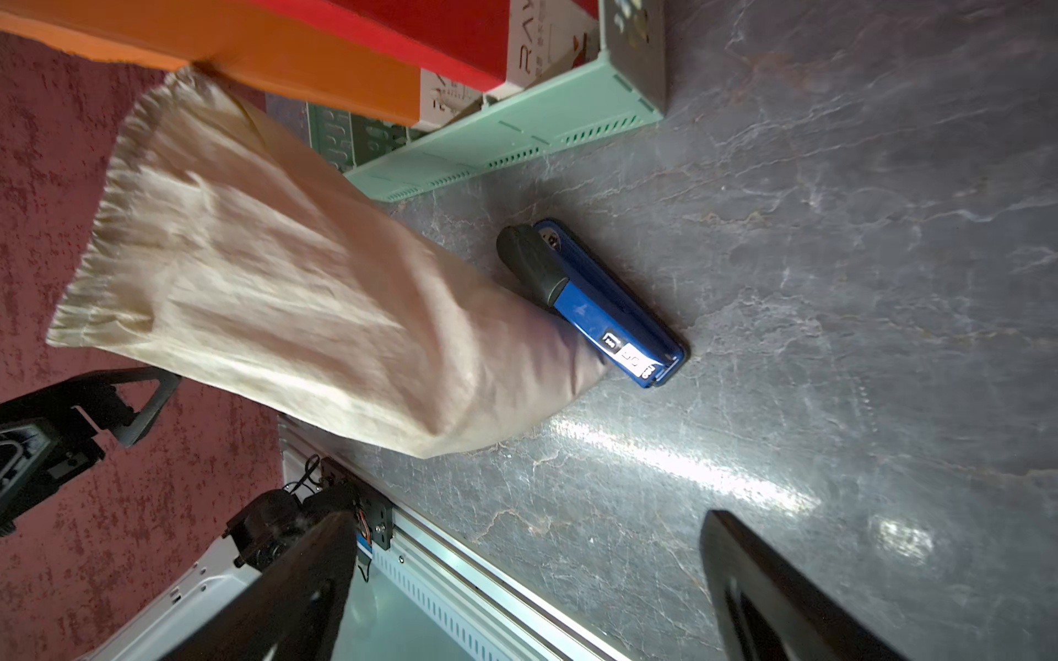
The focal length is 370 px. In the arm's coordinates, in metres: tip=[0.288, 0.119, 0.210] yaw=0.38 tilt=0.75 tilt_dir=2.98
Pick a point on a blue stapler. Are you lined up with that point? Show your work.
Blue stapler: pixel (571, 283)
Where the gripper would land if it went straight down: (711, 380)
Error right in the picture ~ -0.078 m
Error up in the picture ~ 0.060 m
Picture right, in the arm's axes = (cos(yaw), sin(yaw)) = (cos(0.38), sin(0.38)) = (0.929, 0.371)
Picture up, in the arm's axes = (-sin(yaw), cos(yaw)) = (-0.371, 0.929)
Move = error right * picture right + error up * picture up = -0.078 * (0.929, 0.371) + 0.060 * (-0.371, 0.929) = (-0.095, 0.027) m
Goal = tip + move = (0.288, 0.119) + (-0.095, 0.027) = (0.193, 0.146) m
Distance to move = sqrt((-0.095)**2 + 0.027**2) = 0.099 m
Lined up (within 0.02 m)? 0.099 >= 0.02, so no
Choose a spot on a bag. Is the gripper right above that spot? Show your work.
Bag: pixel (251, 281)
Where the gripper would land if it went straight down: (711, 380)
Error right in the picture ~ -0.182 m
Error up in the picture ~ 0.061 m
Picture right, in the arm's axes = (cos(yaw), sin(yaw)) = (cos(0.38), sin(0.38)) = (0.929, 0.371)
Picture up, in the arm's axes = (-sin(yaw), cos(yaw)) = (-0.371, 0.929)
Move = error right * picture right + error up * picture up = -0.182 * (0.929, 0.371) + 0.061 * (-0.371, 0.929) = (-0.192, -0.011) m
Goal = tip + move = (0.288, 0.119) + (-0.192, -0.011) = (0.096, 0.108) m
Distance to move = sqrt((-0.192)**2 + (-0.011)**2) = 0.192 m
Lined up (within 0.02 m)? 0.192 >= 0.02, so no
